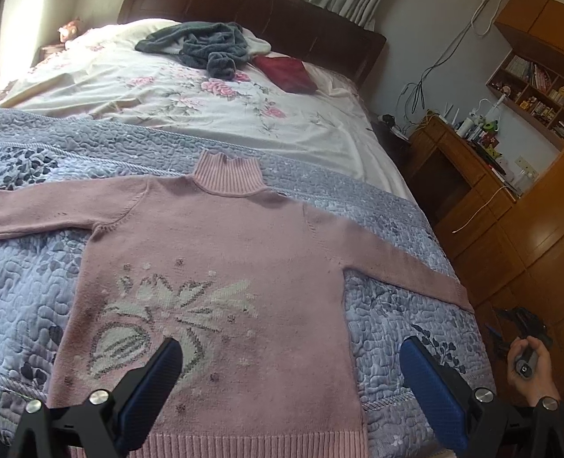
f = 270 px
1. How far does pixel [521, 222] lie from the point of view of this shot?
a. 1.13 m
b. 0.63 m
a.
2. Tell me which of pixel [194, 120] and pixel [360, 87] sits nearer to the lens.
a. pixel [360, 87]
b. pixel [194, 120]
b.
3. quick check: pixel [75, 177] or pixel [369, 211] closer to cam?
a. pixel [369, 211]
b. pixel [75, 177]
b.
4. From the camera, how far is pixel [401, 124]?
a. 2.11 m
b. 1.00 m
a.
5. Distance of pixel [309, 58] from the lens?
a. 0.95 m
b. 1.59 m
b.
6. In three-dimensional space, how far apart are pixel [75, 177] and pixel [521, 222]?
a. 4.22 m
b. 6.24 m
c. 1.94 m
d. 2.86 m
c.
